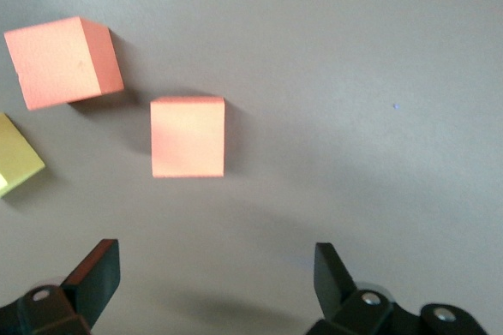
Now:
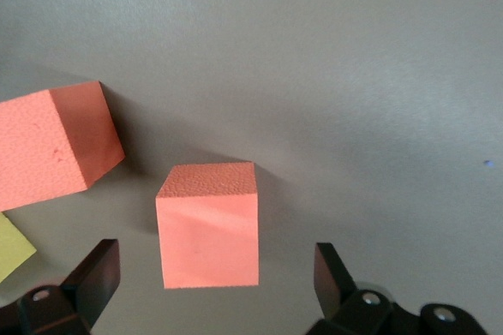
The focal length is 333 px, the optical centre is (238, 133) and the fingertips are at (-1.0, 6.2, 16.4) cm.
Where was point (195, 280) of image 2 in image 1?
[176, 169]
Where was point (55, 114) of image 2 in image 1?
[82, 35]
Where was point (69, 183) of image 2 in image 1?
[88, 89]
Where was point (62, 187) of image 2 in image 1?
[83, 91]
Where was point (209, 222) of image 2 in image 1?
[189, 123]
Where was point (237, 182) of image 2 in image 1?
[210, 100]
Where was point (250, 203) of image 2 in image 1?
[219, 109]
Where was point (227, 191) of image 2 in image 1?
[203, 101]
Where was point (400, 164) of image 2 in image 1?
[332, 104]
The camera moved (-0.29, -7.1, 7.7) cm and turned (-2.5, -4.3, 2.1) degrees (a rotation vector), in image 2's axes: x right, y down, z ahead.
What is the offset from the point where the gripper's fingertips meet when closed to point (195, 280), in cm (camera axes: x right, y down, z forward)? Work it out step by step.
Same point in image 1: (176, 169)
Lens distortion: small
Without the rotation = (176, 169) rotated by (2.5, 4.3, -2.1) degrees = (203, 156)
Shift in y = 156 - 280 = -124 px
Pixels from centre = 156 - 133 = 23 px
Depth = (focal length * move down - pixels from centre * move ahead) / shift = (333 * (-7.1) - 23 * 7.7) / (-124) = (-2364.3 - 177.1) / (-124) = -2541.4 / (-124) = 20.5 cm
Right of the camera = (x - centre x) * depth / focal length = (195 - 238) * 20.5 / 333 = -2.6 cm
Down from the camera = (y - centre y) * depth / focal length = (280 - 133) * 20.5 / 333 = 9.0 cm
Offset = (right, down, depth) - fingertips = (-2.6, 9.0, 20.5) - (-1.0, 6.2, 16.4) = (-1.6, 2.8, 4.1) cm
Would closing now pinch that exact spot? no
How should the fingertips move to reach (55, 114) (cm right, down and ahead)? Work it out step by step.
Same point in image 1: (82, 35)
Lens distortion: small
Without the rotation = (82, 35) rotated by (2.5, 4.3, -2.1) degrees = (106, 28)
Shift in y = 28 - 114 = -86 px
Pixels from centre = 28 - 133 = -105 px
Depth = (focal length * move down - pixels from centre * move ahead) / shift = (333 * (-7.1) - (-105) * 7.7) / (-86) = (-2364.3 - (-808.5)) / (-86) = -1555.8 / (-86) = 18.1 cm
Right of the camera = (x - centre x) * depth / focal length = (55 - 238) * 18.1 / 333 = -9.9 cm
Down from the camera = (y - centre y) * depth / focal length = (114 - 133) * 18.1 / 333 = -1.0 cm
Offset = (right, down, depth) - fingertips = (-9.9, -1.0, 18.1) - (-1.0, 6.2, 16.4) = (-8.9, -7.2, 1.7) cm
Would closing now pinch that exact spot? no
